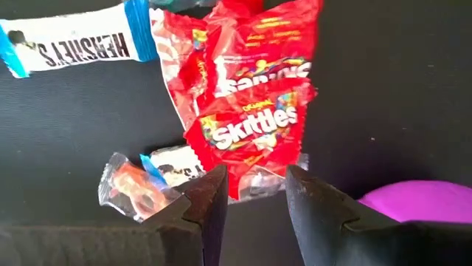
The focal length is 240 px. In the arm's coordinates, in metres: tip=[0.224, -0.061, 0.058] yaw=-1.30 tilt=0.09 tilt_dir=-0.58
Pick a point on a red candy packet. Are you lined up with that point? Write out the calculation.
Red candy packet: pixel (243, 135)
Where the gripper would land: (249, 146)
Gap right in the picture ≈ -0.003 m
Gap up in the picture ≈ 0.007 m
Picture right, in the arm's axes = (cos(yaw), sin(yaw)) = (cos(-1.30), sin(-1.30)) = (0.267, -0.964)
Picture up, in the arm's axes = (-sin(yaw), cos(yaw)) = (0.964, 0.267)
Move = gap right * picture right + gap up * picture up = -0.003 * (0.267, -0.964) + 0.007 * (0.964, 0.267) = (0.006, 0.005) m
New position = tip + move = (0.224, -0.061) + (0.006, 0.005) = (0.230, -0.056) m
Distance to move = sqrt(0.006^2 + 0.005^2) = 0.008 m
Lined up (within 0.02 m)? 0.008 < 0.02, so yes
